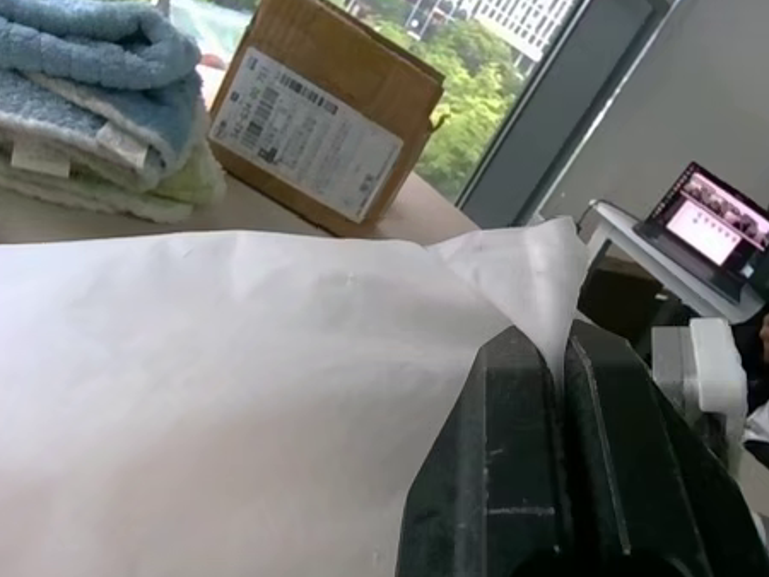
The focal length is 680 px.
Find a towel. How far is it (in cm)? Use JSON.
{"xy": [5, 17], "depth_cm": 33.1}
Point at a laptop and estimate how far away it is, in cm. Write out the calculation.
Position in the image: (704, 226)
Edges: (665, 197), (757, 262)
Apparent span = √((757 − 665)² + (262 − 197)²) = 113 px
True span ≈ 17.8 cm
Distance = focal length × true span ÷ apparent span = 680 × 17.8 ÷ 113 = 107.1 cm
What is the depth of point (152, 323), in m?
0.105
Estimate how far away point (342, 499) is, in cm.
8.4
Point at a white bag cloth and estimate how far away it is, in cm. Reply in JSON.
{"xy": [187, 425], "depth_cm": 8.8}
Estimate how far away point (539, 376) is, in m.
0.076
